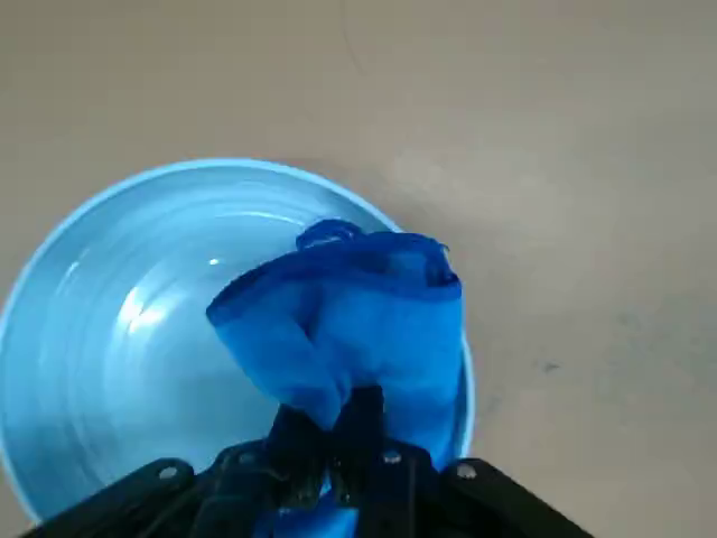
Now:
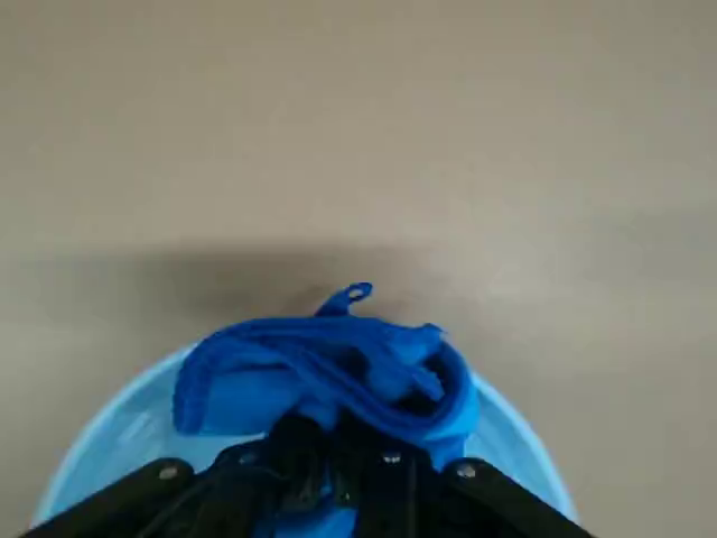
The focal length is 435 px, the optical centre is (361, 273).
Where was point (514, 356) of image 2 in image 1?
[404, 185]
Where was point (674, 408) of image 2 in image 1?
[559, 213]
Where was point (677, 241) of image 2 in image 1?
[547, 53]
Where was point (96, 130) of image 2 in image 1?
out of view
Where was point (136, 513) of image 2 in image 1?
on the gripper
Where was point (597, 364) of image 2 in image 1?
[483, 182]
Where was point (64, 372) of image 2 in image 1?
[1, 257]
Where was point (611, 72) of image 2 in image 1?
out of view
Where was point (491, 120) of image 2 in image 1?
out of view
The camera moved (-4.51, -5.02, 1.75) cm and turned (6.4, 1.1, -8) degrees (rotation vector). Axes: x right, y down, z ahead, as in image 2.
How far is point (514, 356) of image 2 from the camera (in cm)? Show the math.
Same point in image 1: (404, 185)
Lens distortion: small
Without the rotation = (404, 185) rotated by (-6.4, -1.1, 8) degrees = (403, 241)
Shift in y = 241 − 356 = -115 px
Pixels from centre = 241 − 273 = -32 px
Depth = (focal length × move down − pixels from centre × move ahead) / shift = (435 × (-5.02) − (-32) × 1.75) / (-115) = (-2183.7 − (-56)) / (-115) = -2127.7 / (-115) = 18.5 cm
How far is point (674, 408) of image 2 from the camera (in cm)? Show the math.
Same point in image 1: (559, 213)
Lens distortion: small
Without the rotation = (559, 213) rotated by (-6.4, -1.1, 8) degrees = (551, 289)
Shift in x = 551 − 674 = -123 px
Pixels from centre = 551 − 361 = 190 px
Depth = (focal length × move right − pixels from centre × move ahead) / shift = (435 × (-4.51) − 190 × 1.75) / (-123) = (-1961.85 − 332.5) / (-123) = -2294.35 / (-123) = 18.7 cm
